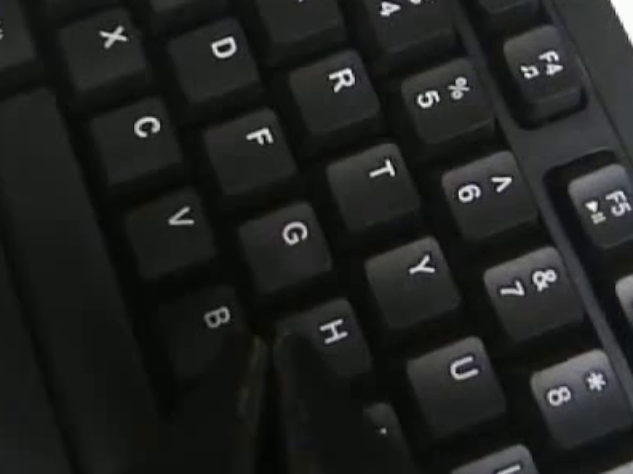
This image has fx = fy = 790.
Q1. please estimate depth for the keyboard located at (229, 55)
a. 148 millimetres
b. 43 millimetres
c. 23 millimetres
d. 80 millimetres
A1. a

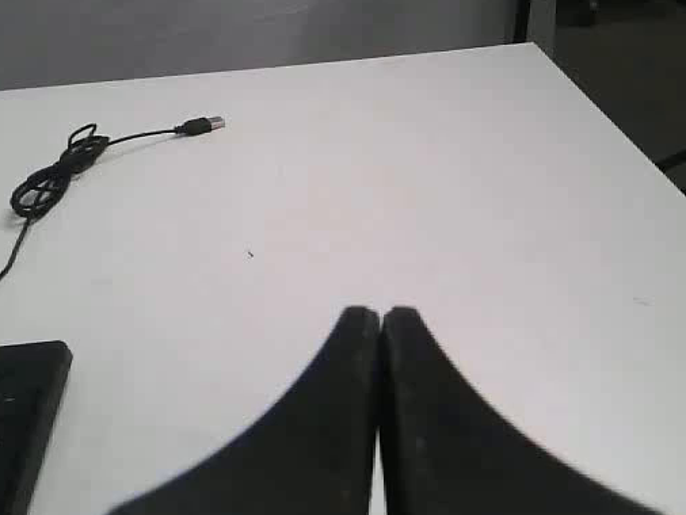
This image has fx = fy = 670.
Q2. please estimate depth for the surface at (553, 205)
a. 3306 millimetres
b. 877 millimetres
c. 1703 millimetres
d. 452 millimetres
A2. d

